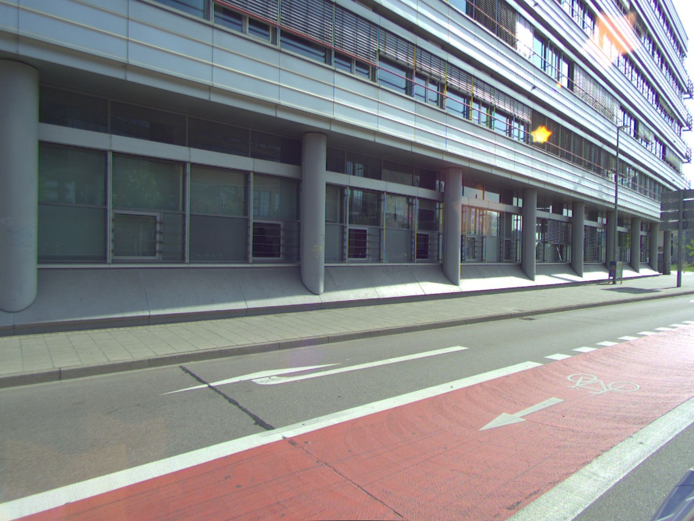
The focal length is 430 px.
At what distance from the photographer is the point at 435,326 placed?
9561mm

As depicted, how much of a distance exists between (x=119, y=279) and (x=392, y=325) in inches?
215

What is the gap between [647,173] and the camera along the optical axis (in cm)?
3054

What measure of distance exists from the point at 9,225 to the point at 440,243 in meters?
12.1

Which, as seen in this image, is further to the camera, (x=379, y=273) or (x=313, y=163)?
(x=379, y=273)

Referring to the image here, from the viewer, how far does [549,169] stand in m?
18.2

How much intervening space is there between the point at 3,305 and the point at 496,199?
54.0ft

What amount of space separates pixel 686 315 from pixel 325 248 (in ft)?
33.6

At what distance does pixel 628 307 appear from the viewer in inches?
545

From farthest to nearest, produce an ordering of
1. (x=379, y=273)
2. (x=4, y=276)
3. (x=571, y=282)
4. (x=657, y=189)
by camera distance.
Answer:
(x=657, y=189) > (x=571, y=282) > (x=379, y=273) > (x=4, y=276)

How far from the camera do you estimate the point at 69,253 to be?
27.4 feet

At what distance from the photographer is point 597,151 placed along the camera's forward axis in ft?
74.2

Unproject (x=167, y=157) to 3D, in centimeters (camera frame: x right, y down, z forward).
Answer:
(-380, -210, 922)

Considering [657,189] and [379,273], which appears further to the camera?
[657,189]

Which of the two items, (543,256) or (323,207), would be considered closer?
(323,207)

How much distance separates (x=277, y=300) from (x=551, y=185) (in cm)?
1436

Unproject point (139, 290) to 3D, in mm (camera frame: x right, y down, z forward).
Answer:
(-4038, 555, 8523)

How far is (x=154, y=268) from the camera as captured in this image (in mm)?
9027

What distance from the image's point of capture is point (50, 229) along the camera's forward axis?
8.15 metres

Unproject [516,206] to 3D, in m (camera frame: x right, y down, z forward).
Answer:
(7.41, -2.29, 18.62)

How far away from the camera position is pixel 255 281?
400 inches

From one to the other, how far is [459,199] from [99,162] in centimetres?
1062

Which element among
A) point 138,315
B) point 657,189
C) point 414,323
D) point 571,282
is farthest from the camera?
point 657,189
